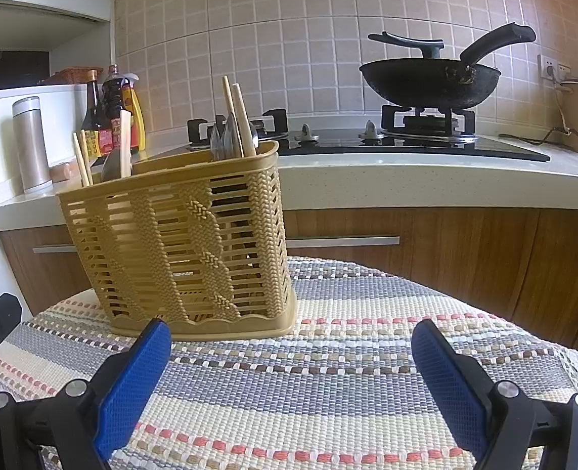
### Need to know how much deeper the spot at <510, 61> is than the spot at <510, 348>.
Approximately 51.8cm

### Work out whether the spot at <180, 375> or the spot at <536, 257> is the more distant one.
The spot at <536, 257>

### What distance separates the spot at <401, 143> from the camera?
Approximately 45.6cm

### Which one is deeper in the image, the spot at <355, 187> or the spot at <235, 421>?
The spot at <355, 187>

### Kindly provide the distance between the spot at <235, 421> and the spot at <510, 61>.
Approximately 115.8cm

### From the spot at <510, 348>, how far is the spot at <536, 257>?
Approximately 27.6cm

